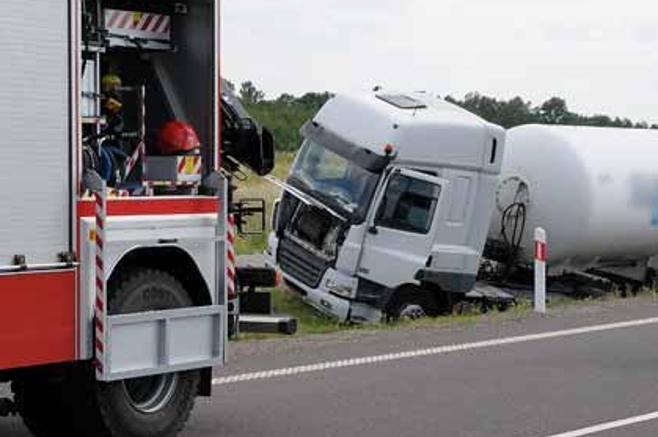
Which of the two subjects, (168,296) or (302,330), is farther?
(302,330)

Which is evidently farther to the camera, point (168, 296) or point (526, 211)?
point (526, 211)

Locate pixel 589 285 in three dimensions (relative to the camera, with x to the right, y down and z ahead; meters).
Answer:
(4.12, 1.05, 25.01)

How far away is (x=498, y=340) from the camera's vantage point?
16.4 m

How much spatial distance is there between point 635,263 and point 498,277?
2681 millimetres

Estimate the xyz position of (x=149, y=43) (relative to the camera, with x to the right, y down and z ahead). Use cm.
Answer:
(-112, -110, 987)

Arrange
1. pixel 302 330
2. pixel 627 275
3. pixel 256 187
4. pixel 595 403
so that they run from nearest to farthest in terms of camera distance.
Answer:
1. pixel 595 403
2. pixel 302 330
3. pixel 627 275
4. pixel 256 187

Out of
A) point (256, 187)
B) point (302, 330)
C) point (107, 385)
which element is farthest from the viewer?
point (256, 187)

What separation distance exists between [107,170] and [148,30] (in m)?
1.00

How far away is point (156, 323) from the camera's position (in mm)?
9410

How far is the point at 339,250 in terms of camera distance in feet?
70.8

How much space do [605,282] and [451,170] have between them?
477 centimetres

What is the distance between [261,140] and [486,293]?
12.2m

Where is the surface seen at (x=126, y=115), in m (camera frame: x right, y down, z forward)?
(-1.26, -0.64, 9.81)

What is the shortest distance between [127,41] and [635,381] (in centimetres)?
558

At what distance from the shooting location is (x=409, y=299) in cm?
2148

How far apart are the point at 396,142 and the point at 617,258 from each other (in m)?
5.29

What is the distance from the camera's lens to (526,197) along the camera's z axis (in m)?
23.8

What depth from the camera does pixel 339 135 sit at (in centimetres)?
2215

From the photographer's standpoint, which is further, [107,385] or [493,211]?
[493,211]

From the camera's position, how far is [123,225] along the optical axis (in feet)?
30.1

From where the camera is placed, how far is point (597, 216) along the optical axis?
77.2 feet

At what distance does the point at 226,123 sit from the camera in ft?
37.1
